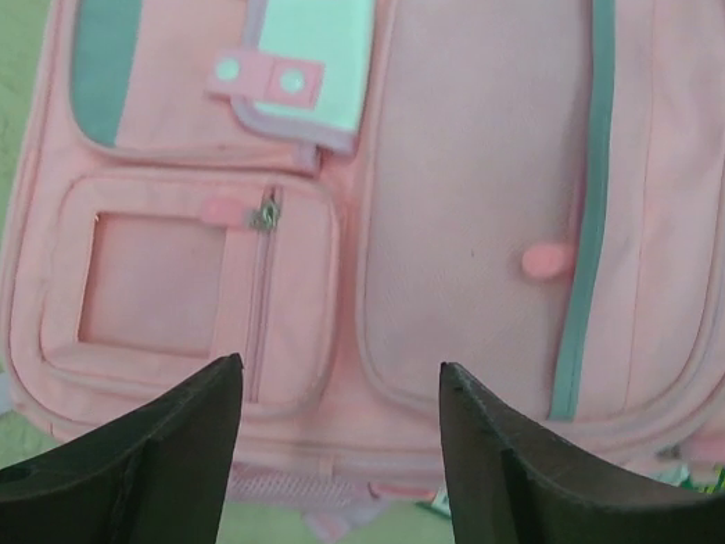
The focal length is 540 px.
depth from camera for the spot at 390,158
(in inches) It's roughly 10in from the lens.
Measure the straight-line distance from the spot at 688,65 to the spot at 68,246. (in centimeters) It's about 30cm.
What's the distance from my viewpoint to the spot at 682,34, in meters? About 0.22m from the camera.
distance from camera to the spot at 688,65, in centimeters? It's roughly 22cm from the lens.
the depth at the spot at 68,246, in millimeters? Approximately 278mm.
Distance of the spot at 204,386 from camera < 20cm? Yes
